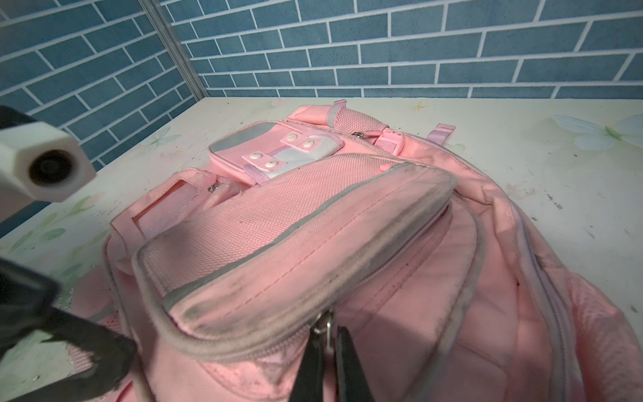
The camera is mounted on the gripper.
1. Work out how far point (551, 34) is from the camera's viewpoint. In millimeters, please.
331
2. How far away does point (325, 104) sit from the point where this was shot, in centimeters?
53.1
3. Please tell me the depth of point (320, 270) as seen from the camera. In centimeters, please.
10.6
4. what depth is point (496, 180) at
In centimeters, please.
28.0
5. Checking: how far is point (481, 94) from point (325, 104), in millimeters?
312
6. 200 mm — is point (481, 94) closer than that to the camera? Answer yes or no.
No.
